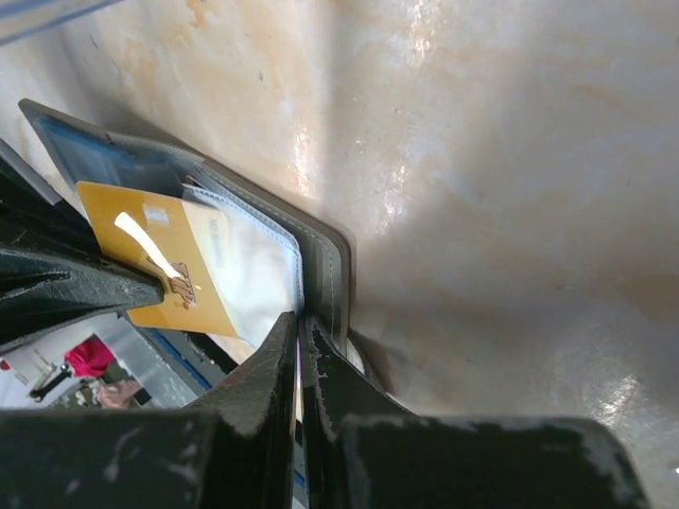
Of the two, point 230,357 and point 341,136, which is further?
point 230,357

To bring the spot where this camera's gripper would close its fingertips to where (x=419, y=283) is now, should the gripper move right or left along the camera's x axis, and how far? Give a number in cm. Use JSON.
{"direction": "right", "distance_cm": 3.1}

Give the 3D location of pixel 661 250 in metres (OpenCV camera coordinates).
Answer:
(0.045, -0.001, 0.066)

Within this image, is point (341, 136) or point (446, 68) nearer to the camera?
point (446, 68)

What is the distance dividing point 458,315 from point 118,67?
134 millimetres

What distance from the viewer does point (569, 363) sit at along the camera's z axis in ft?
0.29

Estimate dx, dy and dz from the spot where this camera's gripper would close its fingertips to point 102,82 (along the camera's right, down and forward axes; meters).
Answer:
(-0.076, -0.086, 0.018)

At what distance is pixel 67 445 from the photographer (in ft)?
0.10

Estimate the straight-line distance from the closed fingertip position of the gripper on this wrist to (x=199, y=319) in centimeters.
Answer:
6.3

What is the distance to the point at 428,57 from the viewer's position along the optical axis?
73mm

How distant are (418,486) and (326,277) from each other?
9.7 cm

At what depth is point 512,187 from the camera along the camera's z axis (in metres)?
0.08

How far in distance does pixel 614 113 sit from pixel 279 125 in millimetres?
70

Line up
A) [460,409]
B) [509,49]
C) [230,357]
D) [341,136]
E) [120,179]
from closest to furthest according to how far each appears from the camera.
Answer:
[509,49], [341,136], [460,409], [120,179], [230,357]

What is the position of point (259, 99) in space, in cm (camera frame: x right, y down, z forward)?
(-1.9, -3.7, 10.8)

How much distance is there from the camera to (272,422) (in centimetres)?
6.6

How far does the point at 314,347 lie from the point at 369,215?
34mm

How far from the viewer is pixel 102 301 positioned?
17.9cm

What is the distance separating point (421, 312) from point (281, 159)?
5.1 centimetres

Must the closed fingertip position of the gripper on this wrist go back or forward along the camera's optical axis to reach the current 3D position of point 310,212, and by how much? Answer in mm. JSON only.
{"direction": "back", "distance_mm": 27}

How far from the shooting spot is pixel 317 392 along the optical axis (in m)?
0.08

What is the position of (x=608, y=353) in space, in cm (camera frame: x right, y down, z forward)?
(4.7, 1.7, 8.3)

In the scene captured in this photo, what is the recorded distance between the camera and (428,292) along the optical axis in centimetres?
10.7

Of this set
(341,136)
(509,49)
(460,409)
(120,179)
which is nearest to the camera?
(509,49)

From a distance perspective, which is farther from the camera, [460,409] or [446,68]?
[460,409]

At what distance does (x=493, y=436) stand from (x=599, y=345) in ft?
0.20

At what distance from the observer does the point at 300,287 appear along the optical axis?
0.13 m
